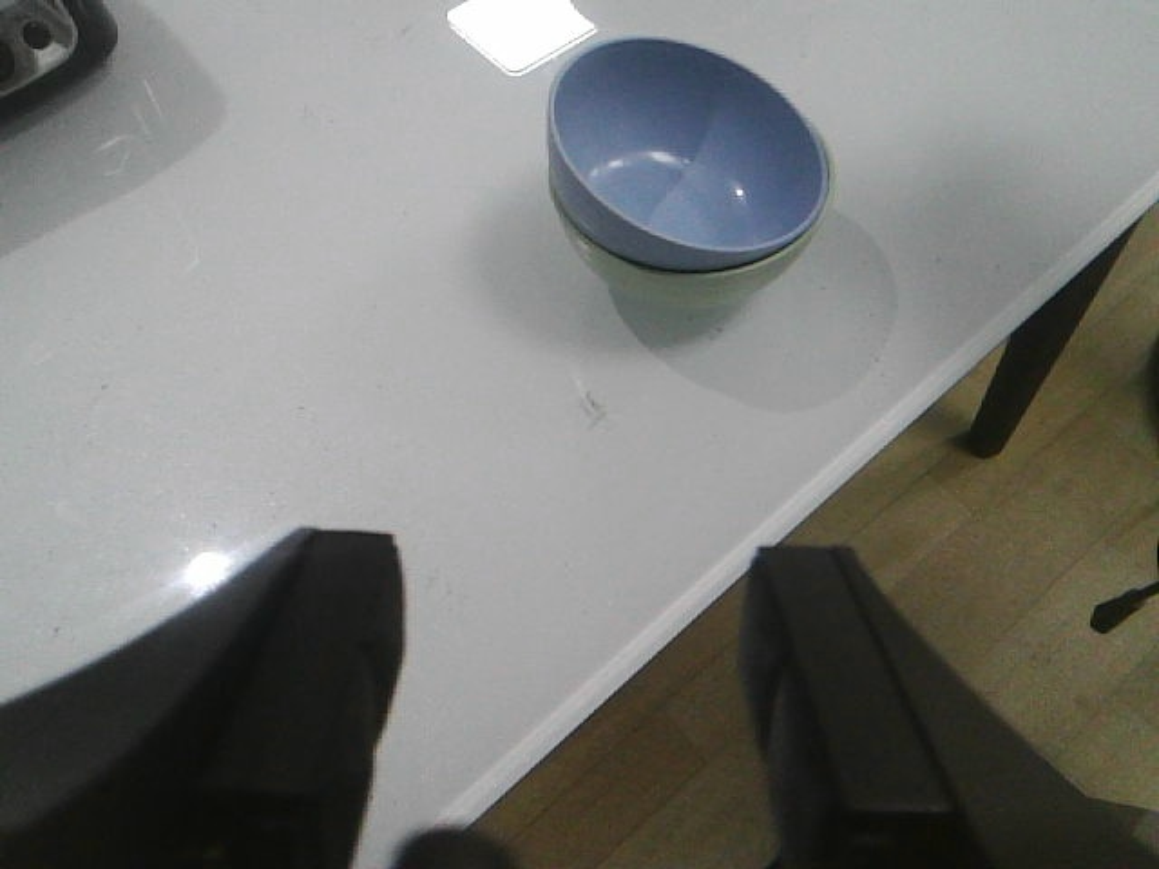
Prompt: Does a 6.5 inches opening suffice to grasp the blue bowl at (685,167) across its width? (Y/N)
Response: Y

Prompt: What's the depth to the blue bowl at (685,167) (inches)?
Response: 18.3 inches

